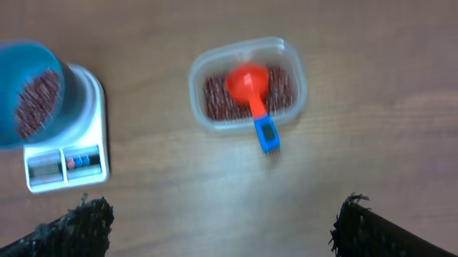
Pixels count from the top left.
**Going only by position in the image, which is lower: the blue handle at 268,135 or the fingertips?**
The fingertips

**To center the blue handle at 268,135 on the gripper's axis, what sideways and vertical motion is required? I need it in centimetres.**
5.0 centimetres right; 5.8 centimetres down

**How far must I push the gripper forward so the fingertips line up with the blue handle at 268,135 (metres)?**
Approximately 0.188 metres

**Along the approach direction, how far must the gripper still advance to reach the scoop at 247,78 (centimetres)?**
Approximately 27.8 centimetres

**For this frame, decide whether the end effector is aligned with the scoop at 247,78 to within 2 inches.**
Yes

